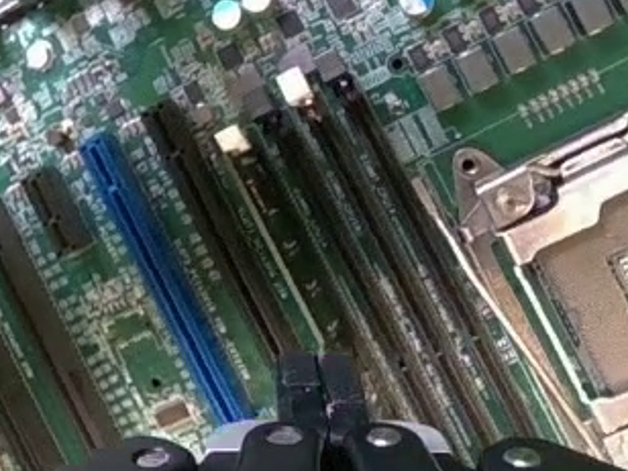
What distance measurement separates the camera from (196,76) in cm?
21.9

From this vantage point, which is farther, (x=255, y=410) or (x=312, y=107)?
(x=255, y=410)

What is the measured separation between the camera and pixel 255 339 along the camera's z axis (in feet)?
0.723

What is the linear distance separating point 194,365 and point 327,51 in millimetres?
92

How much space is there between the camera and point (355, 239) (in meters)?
0.217

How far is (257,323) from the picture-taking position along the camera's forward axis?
218 mm

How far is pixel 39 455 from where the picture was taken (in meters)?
0.235

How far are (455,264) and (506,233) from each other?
1.6 cm

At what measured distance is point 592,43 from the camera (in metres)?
0.205

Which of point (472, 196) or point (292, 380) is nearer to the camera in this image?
point (292, 380)

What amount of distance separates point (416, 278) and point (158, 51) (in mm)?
94

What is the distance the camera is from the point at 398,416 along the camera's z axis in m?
0.223

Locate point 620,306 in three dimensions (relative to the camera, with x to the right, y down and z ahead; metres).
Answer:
(0.078, 0.018, 0.213)

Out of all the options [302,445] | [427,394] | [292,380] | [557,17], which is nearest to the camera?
[302,445]

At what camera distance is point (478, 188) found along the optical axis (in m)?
0.210

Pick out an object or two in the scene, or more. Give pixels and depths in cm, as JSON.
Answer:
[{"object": "glossy green motherboard", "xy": [111, 321], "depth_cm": 23.4}]

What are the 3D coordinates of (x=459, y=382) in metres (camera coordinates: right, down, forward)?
(0.038, 0.038, 0.220)

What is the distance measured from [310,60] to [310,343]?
0.254 feet
